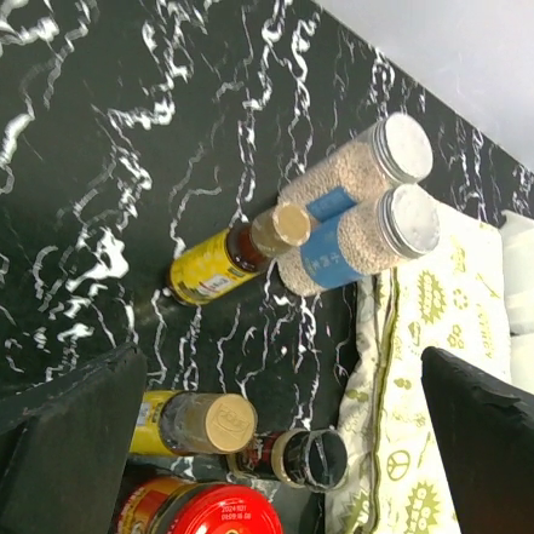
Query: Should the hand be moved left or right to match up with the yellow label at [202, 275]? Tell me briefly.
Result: Relative to the end effector, the yellow label at [202, 275] falls on the left.
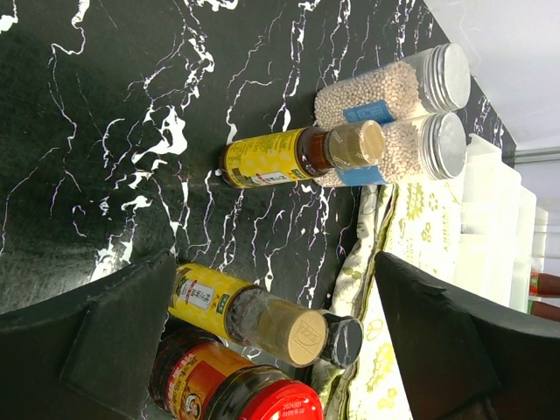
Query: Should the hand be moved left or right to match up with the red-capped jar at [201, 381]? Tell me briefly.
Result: Relative to the end effector, the red-capped jar at [201, 381] falls on the left.
